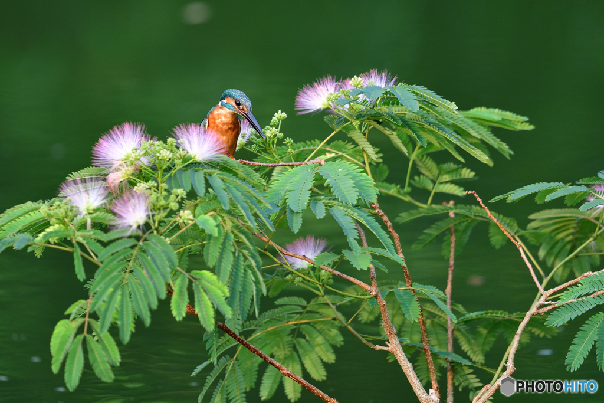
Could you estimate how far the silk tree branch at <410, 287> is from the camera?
About 109.1 cm.
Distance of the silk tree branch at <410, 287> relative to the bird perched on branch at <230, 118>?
About 32.3 cm.
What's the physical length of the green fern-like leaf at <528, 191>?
About 9.8 cm.
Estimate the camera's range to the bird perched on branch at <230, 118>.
About 105.4 cm.
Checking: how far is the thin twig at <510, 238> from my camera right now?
About 108.0 cm.
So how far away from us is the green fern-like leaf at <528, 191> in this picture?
About 106.1 cm.
